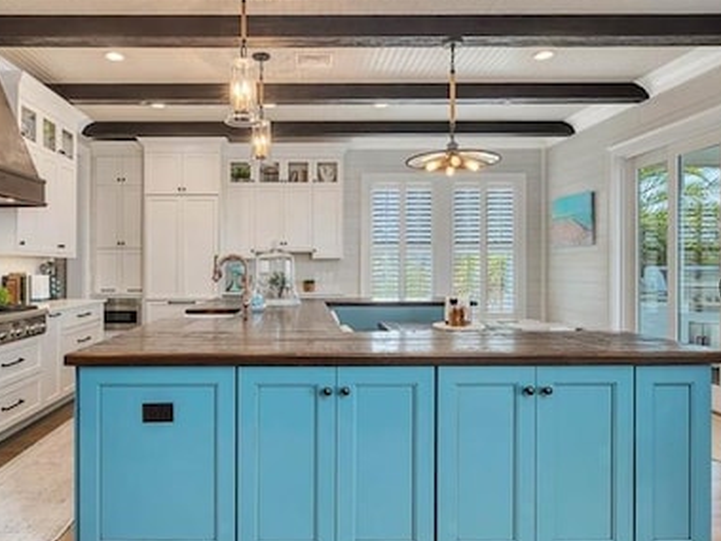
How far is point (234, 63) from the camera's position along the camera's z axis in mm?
3122

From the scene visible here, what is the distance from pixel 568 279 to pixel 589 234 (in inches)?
29.5

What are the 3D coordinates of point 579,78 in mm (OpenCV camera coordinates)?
(1946, -1705, 5842)

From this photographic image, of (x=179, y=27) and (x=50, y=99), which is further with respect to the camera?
(x=50, y=99)

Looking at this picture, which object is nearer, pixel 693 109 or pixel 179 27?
pixel 179 27

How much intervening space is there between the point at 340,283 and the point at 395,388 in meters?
5.68

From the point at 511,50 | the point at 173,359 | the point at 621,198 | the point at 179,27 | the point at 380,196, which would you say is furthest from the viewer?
the point at 380,196

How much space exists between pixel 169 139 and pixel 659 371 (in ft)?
19.8

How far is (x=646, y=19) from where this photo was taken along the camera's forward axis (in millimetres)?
4399

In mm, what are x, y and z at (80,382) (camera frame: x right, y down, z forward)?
(-1002, 401, 2176)

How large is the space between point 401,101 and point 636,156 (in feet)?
8.05

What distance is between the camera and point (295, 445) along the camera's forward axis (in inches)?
88.5

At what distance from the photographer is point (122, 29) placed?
4.14m

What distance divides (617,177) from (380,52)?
118 inches

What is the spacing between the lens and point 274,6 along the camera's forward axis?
4.09m

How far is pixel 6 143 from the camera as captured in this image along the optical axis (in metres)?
4.22

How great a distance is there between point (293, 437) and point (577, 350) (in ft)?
3.63

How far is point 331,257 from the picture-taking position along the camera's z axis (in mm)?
7687

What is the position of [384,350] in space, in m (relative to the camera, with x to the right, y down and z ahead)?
(0.08, 0.30, 2.34)

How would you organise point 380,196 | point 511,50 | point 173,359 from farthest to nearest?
point 380,196 → point 511,50 → point 173,359

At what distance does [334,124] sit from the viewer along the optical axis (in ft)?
23.7

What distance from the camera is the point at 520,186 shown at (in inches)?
322

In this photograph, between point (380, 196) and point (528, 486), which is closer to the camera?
point (528, 486)
